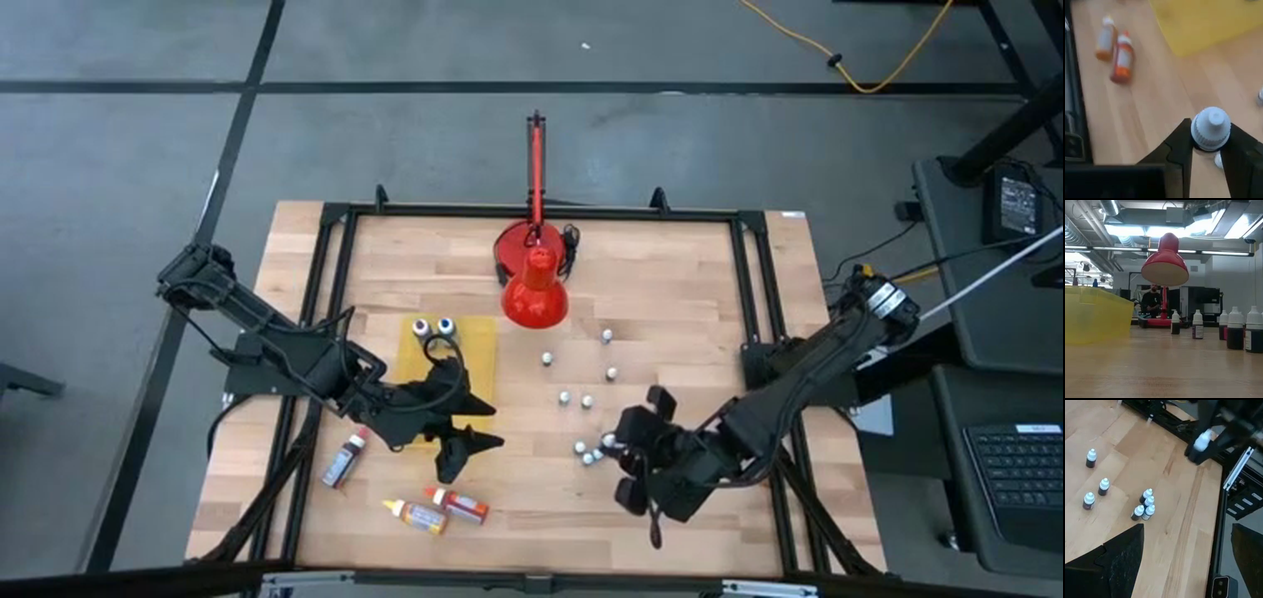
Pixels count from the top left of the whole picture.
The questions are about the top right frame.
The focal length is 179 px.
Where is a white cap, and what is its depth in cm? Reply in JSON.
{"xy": [1211, 127], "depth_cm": 7.8}
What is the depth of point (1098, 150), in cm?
29.9
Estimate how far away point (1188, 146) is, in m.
0.07
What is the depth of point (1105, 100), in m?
0.34
